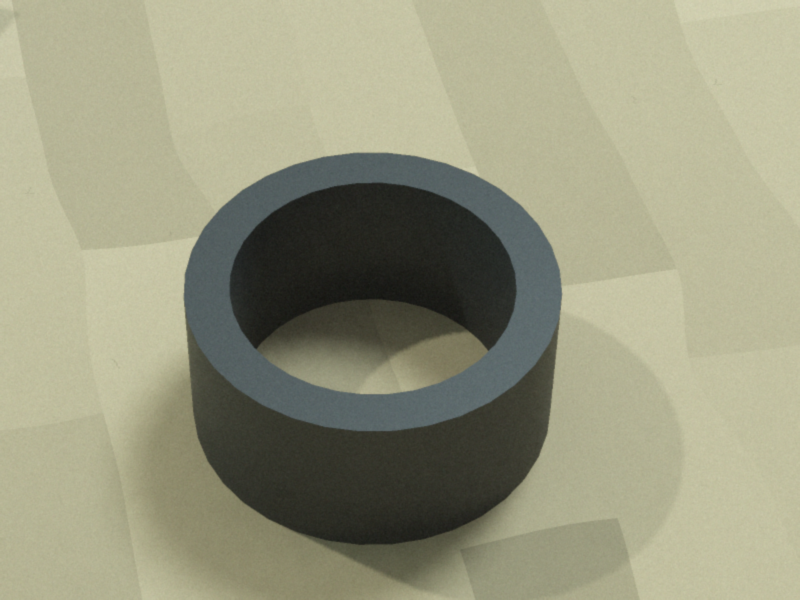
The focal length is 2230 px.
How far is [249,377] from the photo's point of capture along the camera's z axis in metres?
0.57

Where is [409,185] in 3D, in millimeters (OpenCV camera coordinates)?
(3, -32, 615)

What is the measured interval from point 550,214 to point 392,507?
0.436ft

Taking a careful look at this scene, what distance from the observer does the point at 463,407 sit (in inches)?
22.12

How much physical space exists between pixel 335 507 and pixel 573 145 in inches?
6.66

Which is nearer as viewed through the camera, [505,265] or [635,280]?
[505,265]

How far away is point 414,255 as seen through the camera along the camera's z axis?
634 mm

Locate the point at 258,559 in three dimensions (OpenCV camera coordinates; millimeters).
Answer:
(-37, 68, 588)

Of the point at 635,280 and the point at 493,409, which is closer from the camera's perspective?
the point at 493,409

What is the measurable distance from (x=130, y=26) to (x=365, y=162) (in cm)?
14.4

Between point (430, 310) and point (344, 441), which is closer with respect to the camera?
point (344, 441)

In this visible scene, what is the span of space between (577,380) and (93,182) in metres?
0.16

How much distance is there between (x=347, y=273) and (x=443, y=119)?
0.08 m

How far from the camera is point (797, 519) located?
600 millimetres

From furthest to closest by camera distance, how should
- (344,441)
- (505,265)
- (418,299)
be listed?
(418,299), (505,265), (344,441)

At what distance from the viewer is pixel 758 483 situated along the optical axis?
608 mm

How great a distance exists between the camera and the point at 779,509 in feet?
1.97

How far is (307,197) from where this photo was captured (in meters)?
0.61

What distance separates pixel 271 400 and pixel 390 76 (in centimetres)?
18.4

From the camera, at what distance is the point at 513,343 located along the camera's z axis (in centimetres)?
57.6

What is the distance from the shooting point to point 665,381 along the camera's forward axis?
24.86 inches

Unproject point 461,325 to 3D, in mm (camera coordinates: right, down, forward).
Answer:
(18, 7, 644)

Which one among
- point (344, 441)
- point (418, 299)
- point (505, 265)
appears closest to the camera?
point (344, 441)
